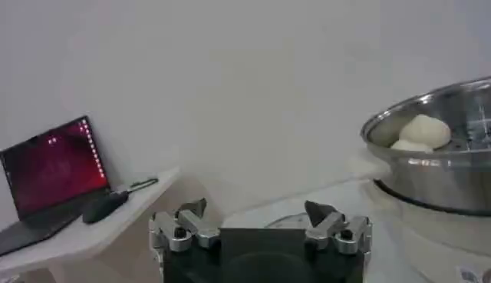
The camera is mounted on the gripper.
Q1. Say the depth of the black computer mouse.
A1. Roughly 21.9 inches.

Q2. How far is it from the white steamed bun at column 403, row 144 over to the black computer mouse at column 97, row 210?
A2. Roughly 24.7 inches.

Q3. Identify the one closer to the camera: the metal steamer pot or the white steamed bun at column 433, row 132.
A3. The metal steamer pot.

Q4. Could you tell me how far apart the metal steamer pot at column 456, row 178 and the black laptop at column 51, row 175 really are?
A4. Roughly 40.4 inches.

